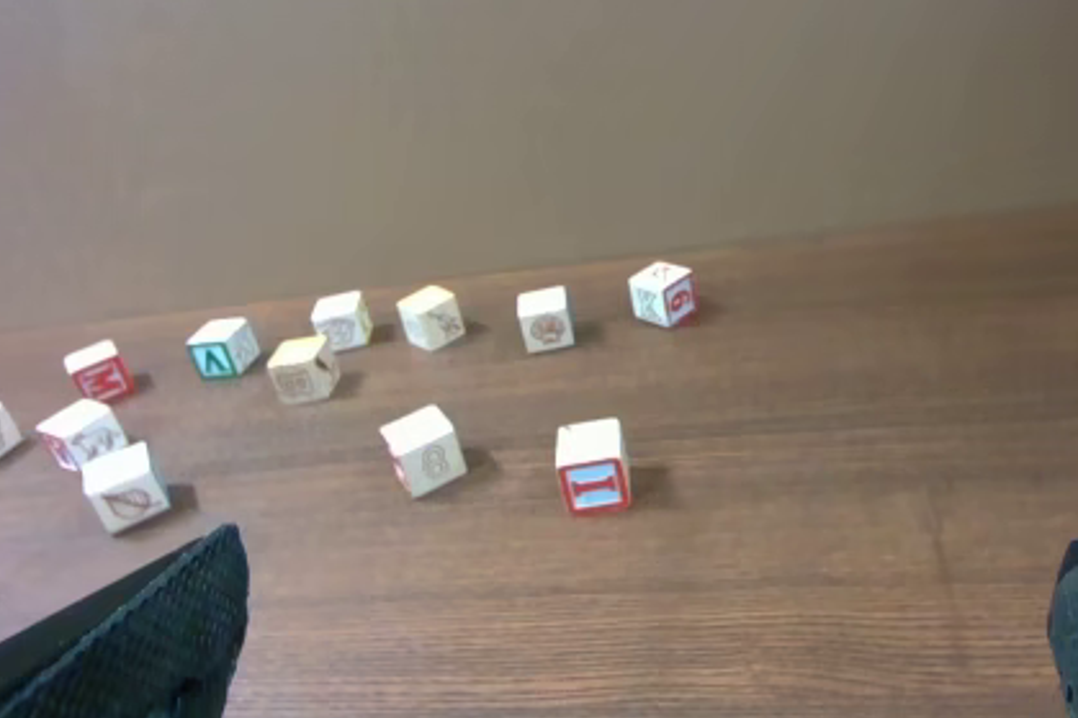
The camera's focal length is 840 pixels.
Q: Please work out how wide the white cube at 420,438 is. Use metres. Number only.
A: 0.030
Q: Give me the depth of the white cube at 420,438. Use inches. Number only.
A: 16.2
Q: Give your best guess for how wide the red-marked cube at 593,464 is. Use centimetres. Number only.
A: 3.0
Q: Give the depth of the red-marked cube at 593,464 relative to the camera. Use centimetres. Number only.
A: 37.4
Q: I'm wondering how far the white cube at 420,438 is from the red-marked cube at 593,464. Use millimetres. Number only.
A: 95
